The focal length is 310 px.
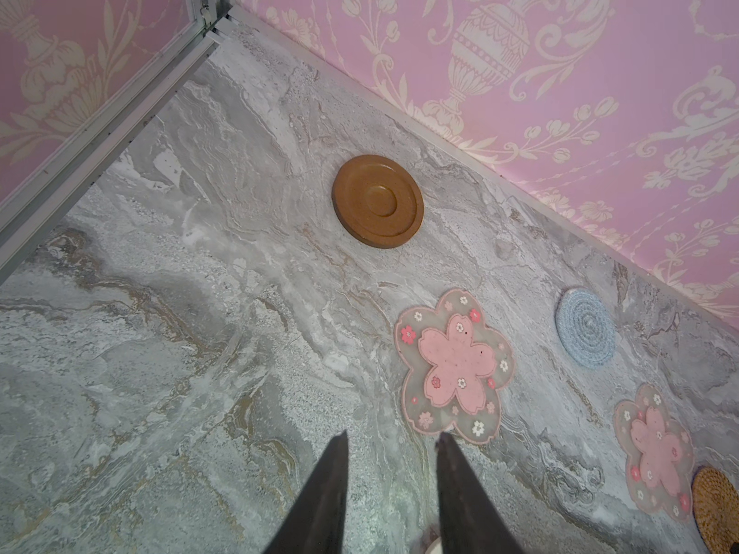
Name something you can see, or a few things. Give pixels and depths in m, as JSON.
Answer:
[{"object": "blue-grey crocheted round coaster", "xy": [587, 328], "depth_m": 0.410}, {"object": "brown wooden disc coaster", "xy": [377, 201], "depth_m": 0.363}]

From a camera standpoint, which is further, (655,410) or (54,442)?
(655,410)

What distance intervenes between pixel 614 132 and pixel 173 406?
53.3cm

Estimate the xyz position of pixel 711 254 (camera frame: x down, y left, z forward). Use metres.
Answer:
(-0.033, -0.541, 0.448)

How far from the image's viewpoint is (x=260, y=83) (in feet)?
1.20

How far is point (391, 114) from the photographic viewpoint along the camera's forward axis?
0.42 m

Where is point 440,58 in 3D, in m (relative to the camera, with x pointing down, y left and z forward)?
(-0.250, -0.088, 0.370)

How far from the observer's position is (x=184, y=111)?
32.7 cm

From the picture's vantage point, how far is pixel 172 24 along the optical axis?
38.4cm

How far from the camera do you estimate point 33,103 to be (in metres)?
0.29

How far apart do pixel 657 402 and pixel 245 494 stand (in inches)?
21.02

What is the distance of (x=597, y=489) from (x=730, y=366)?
404 millimetres

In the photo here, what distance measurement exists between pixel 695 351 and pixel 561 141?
41.5 centimetres

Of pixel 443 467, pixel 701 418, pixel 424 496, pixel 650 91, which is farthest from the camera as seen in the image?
pixel 701 418

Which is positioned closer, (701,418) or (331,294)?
(331,294)

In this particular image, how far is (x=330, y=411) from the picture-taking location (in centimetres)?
28.7

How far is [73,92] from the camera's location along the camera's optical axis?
1.028ft

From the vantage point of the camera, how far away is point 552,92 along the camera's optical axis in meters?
0.35
